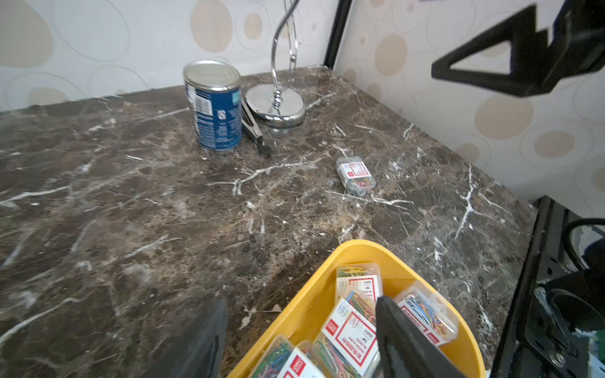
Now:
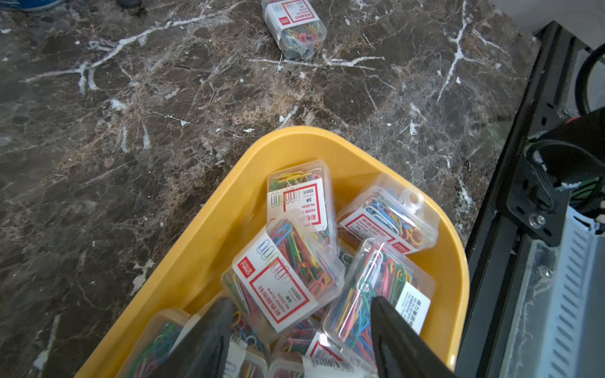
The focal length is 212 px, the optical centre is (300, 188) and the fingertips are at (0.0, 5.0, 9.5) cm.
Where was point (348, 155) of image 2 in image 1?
[394, 263]
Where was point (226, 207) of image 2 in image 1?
[316, 284]
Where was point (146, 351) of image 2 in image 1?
[267, 360]
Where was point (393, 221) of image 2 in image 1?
[426, 315]
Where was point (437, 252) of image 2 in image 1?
[459, 346]
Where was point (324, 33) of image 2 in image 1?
[374, 183]
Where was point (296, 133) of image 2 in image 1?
[363, 243]
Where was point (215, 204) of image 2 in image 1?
[314, 281]
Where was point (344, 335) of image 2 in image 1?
out of view
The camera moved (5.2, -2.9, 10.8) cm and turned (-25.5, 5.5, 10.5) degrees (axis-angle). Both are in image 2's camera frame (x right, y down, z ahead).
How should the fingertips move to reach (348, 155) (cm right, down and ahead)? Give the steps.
Same point in image 1: (394, 263)
Lens distortion: small
With the camera's turn undone = (394, 263) rotated by (25.5, -5.5, -10.5) degrees = (370, 150)
Parallax in x = 370 - 348 = 22 px
Pixels from centre = 370 - 300 = 70 px
Depth = (focal length * move right - pixels from centre * move ahead) / parallax = (212 * 5.2 - 70 * 10.8) / 22 = (1102.4 - 756) / 22 = 346.4 / 22 = 15.7 cm
Right of the camera = (x - centre x) * depth / focal length = (348 - 300) * 15.7 / 212 = 3.6 cm
Down from the camera = (y - centre y) * depth / focal length = (155 - 188) * 15.7 / 212 = -2.4 cm
Offset = (right, down, depth) - fingertips = (3.6, -2.4, 15.7) - (0.0, 5.0, 9.5) = (3.6, -7.4, 6.2) cm
Between the fingers? no
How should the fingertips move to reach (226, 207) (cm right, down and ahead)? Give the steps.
Same point in image 1: (316, 284)
Lens distortion: small
With the camera's turn undone = (316, 284) rotated by (25.5, -5.5, -10.5) degrees = (302, 182)
Parallax in x = 302 - 226 = 76 px
Pixels from centre = 302 - 300 = 2 px
Depth = (focal length * move right - pixels from centre * move ahead) / parallax = (212 * 5.2 - 2 * 10.8) / 76 = (1102.4 - 21.6) / 76 = 1080.8 / 76 = 14.2 cm
Right of the camera = (x - centre x) * depth / focal length = (226 - 300) * 14.2 / 212 = -5.0 cm
Down from the camera = (y - centre y) * depth / focal length = (207 - 188) * 14.2 / 212 = 1.3 cm
Offset = (right, down, depth) - fingertips = (-5.0, 1.3, 14.2) - (0.0, 5.0, 9.5) = (-5.0, -3.7, 4.7) cm
Between the fingers? no
